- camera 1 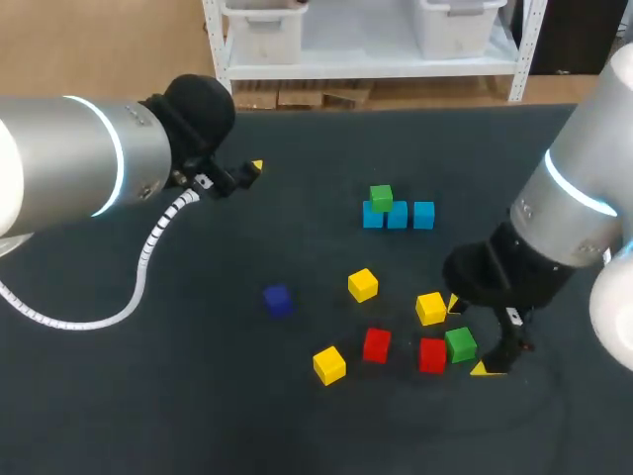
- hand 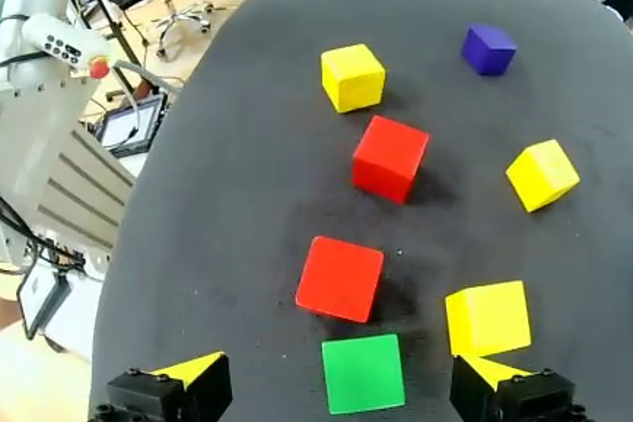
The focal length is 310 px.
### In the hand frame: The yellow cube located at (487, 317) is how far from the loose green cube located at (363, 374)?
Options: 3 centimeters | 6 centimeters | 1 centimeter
6 centimeters

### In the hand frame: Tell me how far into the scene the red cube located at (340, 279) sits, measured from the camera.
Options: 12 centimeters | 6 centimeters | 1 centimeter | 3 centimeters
12 centimeters

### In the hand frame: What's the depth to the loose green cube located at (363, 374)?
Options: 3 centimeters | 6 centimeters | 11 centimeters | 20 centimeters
11 centimeters

